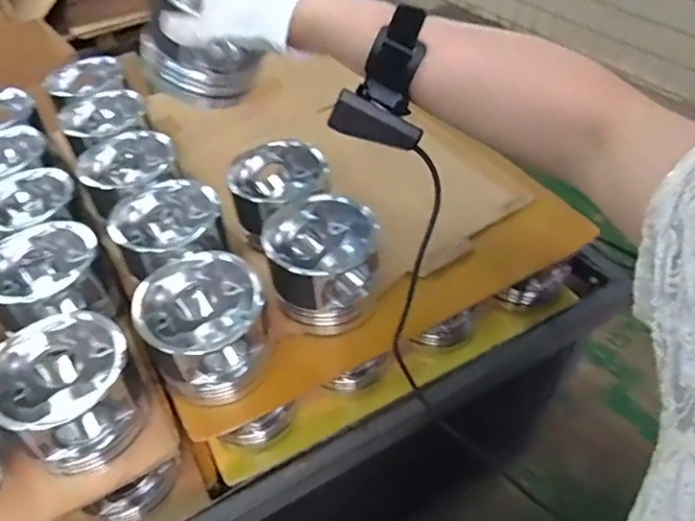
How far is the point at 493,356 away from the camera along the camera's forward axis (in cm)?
62.4

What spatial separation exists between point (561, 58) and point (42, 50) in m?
1.73

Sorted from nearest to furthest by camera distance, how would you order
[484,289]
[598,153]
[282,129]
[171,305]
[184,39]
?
[598,153] < [184,39] < [171,305] < [484,289] < [282,129]

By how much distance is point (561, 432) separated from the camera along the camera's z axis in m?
1.35

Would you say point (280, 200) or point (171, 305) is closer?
point (171, 305)

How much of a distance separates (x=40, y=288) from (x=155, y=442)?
0.612 feet

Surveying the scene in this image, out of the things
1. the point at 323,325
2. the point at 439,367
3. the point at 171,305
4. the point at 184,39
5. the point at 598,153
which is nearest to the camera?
the point at 598,153

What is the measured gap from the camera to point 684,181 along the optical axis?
277mm

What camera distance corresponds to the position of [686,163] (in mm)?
279

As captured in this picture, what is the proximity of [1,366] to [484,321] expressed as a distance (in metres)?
0.54

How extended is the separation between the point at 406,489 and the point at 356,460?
66.3 cm

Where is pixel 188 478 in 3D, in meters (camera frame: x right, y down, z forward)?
(-0.171, 0.233, 0.564)

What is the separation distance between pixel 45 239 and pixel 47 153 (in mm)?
185

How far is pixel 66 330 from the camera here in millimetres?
468

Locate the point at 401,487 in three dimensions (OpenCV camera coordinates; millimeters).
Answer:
(112, 483, 1141)

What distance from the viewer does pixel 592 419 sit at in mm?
1374

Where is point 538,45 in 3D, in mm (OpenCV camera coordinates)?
(127, -145, 368)

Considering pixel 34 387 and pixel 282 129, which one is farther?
pixel 282 129

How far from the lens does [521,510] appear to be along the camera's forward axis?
111.2 cm

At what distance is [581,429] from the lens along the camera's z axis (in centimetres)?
136.5

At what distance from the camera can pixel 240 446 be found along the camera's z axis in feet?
1.95

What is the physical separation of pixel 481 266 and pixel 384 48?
1.046ft

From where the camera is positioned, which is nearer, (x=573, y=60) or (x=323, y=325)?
(x=573, y=60)
